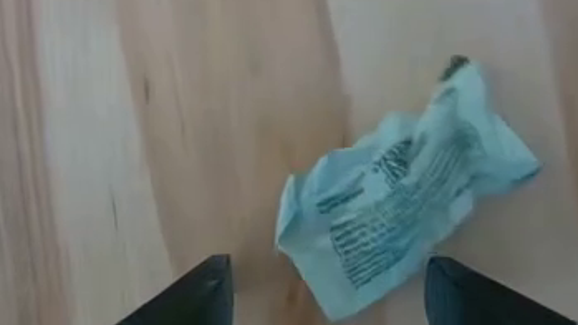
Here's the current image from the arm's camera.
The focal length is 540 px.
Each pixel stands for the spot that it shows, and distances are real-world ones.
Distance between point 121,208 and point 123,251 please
0.9 centimeters.
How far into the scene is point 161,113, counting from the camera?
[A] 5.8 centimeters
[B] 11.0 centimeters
[B] 11.0 centimeters
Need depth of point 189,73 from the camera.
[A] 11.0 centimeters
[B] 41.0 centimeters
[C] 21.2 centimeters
[A] 11.0 centimeters
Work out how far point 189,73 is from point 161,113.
1.0 centimeters.
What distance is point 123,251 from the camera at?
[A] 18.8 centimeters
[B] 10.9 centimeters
[B] 10.9 centimeters
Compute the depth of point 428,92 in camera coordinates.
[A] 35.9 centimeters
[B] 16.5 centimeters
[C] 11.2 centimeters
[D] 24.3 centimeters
[C] 11.2 centimeters
